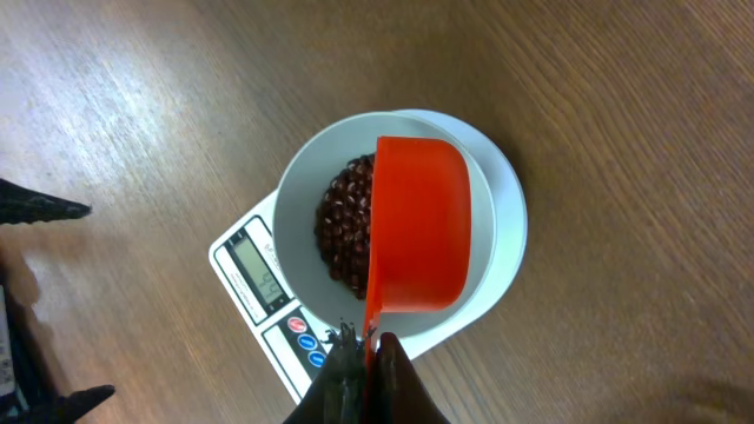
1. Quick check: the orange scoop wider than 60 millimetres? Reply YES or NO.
NO.
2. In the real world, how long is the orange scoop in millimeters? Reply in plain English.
I'd guess 49 millimetres.
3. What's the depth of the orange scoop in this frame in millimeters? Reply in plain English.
Estimated at 97 millimetres.
